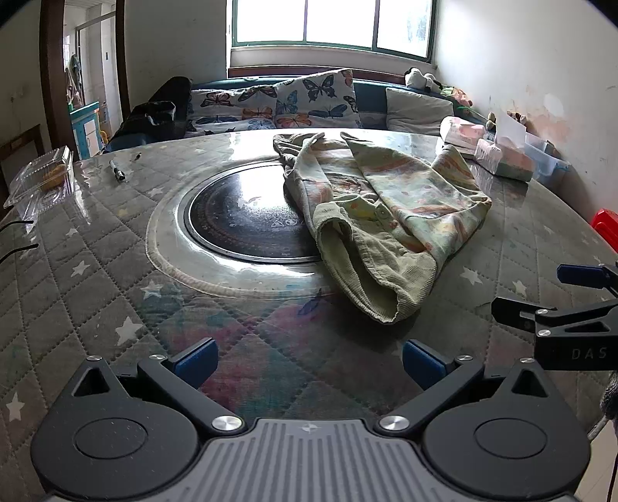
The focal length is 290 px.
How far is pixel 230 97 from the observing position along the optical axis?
62.42 inches

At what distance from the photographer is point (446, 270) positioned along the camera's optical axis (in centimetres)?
24.9

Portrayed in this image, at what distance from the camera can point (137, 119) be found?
1158mm

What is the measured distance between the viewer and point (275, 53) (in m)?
2.054

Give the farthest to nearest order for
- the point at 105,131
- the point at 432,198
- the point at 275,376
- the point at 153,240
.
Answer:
the point at 105,131 > the point at 432,198 > the point at 153,240 > the point at 275,376

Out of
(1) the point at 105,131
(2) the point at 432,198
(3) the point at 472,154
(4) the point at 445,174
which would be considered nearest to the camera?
(2) the point at 432,198

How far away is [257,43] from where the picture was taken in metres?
2.040

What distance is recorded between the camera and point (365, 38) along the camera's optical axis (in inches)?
84.27

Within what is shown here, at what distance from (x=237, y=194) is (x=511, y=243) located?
0.349 metres

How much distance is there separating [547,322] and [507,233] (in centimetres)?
24.1

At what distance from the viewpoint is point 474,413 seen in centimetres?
5.8

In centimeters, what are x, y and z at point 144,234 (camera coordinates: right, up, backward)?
(-18.0, 4.1, -27.3)

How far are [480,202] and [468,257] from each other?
10.9 cm

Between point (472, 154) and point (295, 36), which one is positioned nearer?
point (472, 154)

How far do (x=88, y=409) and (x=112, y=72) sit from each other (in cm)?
476.8

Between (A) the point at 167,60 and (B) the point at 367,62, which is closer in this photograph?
(A) the point at 167,60

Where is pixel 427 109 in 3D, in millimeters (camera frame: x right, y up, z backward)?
(880, 1239, -1810)

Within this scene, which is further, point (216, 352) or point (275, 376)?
point (275, 376)

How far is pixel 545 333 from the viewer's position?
0.364ft

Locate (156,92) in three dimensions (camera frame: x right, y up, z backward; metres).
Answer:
(-1.031, 1.202, -1.436)

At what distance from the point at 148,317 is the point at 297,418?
133 millimetres

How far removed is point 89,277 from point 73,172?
0.390 m

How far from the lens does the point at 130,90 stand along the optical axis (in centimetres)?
151.4
